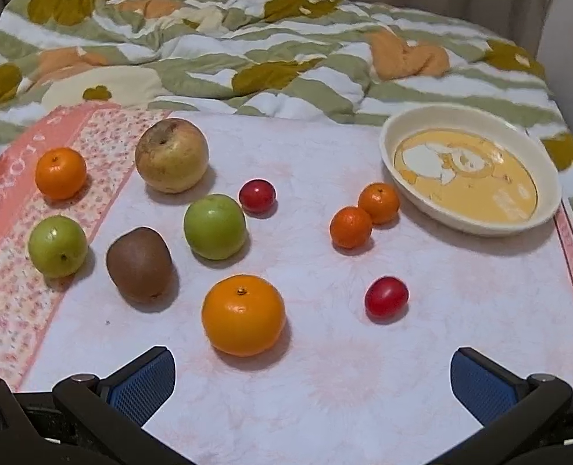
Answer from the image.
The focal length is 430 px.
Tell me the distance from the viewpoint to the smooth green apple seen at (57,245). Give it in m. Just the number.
0.326
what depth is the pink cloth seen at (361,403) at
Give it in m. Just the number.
0.282
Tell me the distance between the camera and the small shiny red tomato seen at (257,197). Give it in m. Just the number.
0.387
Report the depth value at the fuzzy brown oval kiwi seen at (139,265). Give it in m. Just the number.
0.318
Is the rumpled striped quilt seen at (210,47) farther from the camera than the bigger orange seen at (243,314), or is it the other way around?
rumpled striped quilt
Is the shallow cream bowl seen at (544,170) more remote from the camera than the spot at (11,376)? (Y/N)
Y
